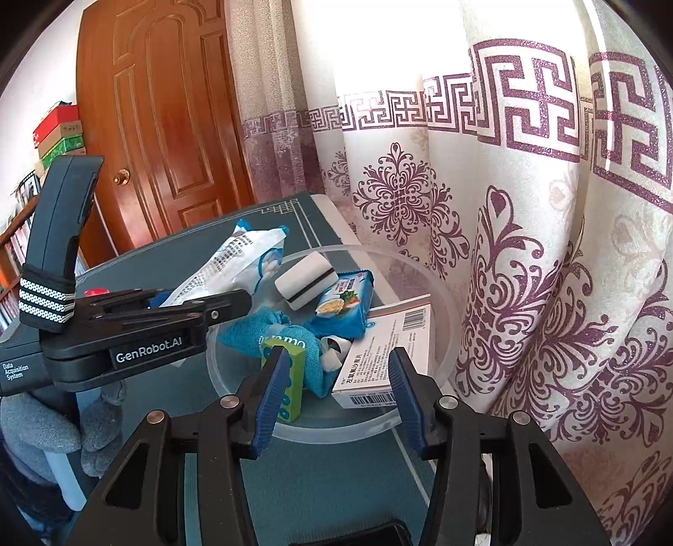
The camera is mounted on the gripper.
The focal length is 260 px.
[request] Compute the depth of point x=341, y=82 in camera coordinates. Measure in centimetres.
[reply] 24.3cm
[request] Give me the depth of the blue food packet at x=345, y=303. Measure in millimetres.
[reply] 222mm
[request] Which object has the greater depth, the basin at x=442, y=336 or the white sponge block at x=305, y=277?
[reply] The white sponge block
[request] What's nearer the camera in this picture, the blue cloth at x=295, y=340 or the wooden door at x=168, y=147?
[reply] The blue cloth
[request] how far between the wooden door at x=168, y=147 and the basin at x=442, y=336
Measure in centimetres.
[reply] 111.5cm
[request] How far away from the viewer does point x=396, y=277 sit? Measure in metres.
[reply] 0.282m
